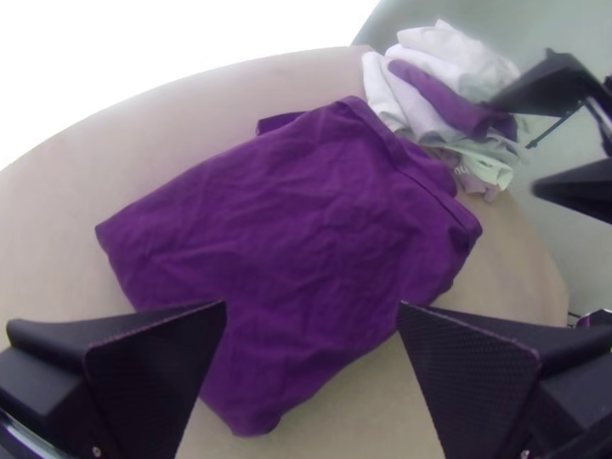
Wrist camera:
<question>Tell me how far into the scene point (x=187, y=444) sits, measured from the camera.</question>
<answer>roughly 15.1cm</answer>
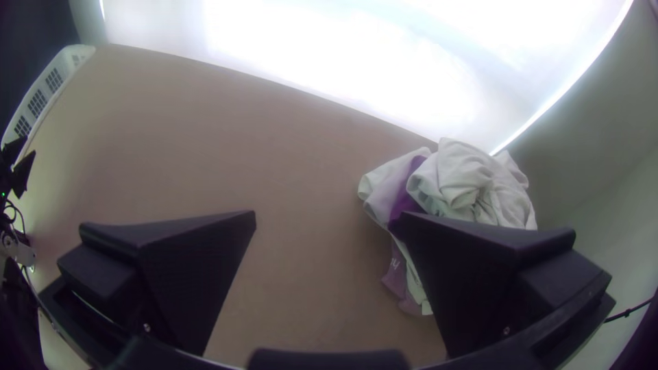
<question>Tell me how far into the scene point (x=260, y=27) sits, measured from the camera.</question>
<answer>roughly 64.1cm</answer>
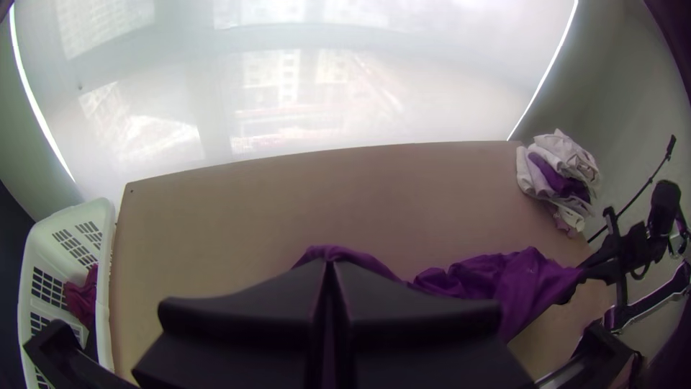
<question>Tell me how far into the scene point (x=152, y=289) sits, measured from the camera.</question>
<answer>roughly 29.8cm</answer>
